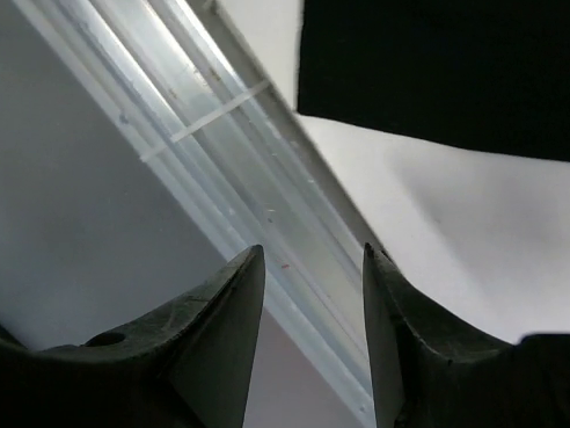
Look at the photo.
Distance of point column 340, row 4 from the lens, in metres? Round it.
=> 0.17
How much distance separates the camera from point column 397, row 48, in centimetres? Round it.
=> 17
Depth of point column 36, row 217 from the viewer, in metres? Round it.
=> 0.35
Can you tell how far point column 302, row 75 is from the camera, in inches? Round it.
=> 8
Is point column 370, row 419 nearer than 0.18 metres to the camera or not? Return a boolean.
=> false
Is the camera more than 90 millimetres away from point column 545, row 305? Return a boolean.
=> true
